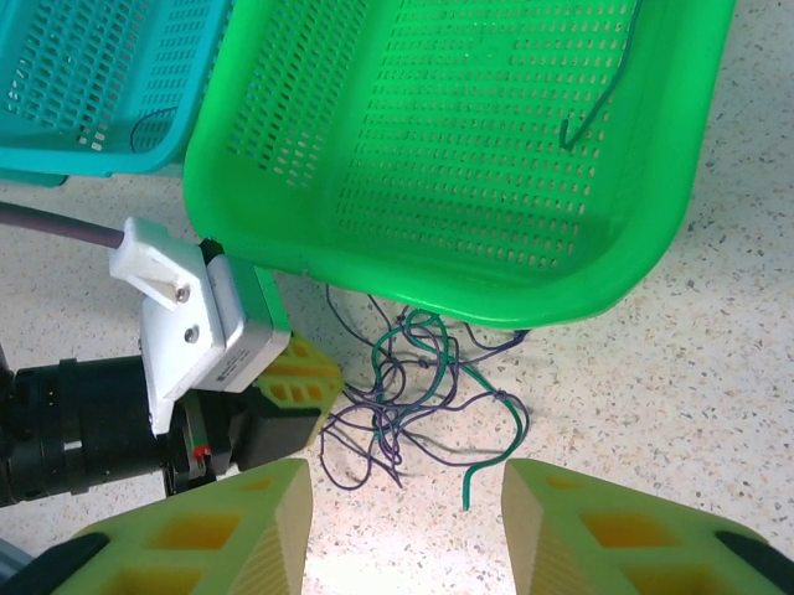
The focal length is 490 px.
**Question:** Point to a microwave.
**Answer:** Microwave not found

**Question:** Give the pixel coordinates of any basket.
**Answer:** <521, 304>

